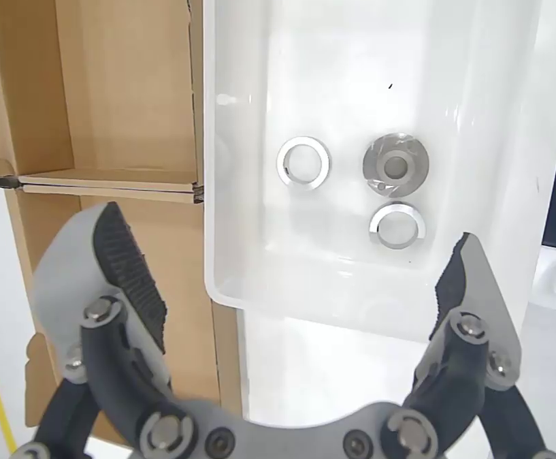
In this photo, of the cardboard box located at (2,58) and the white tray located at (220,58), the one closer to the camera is the white tray.
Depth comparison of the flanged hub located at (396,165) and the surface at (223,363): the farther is the surface at (223,363).
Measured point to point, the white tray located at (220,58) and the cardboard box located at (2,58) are 250 millimeters apart.
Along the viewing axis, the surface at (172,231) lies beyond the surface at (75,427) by 297 millimeters.
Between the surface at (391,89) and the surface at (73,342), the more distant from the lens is the surface at (391,89).
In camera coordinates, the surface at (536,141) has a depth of 249 millimeters.
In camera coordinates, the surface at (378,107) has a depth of 277 millimeters.
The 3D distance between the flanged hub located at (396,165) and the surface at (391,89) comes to 67 millimeters.
